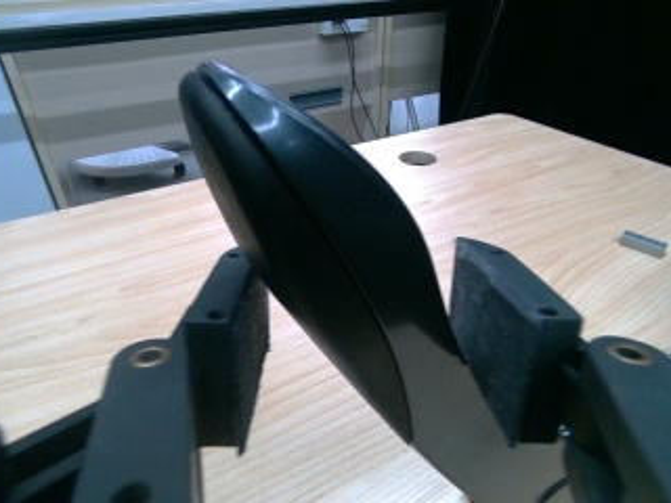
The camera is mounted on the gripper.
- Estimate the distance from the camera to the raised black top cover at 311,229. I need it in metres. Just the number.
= 0.069
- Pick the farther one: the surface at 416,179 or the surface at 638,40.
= surface at 638,40
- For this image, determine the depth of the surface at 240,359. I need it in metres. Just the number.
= 0.076
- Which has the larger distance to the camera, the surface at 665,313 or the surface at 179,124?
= surface at 179,124
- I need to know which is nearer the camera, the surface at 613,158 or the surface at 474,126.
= surface at 613,158
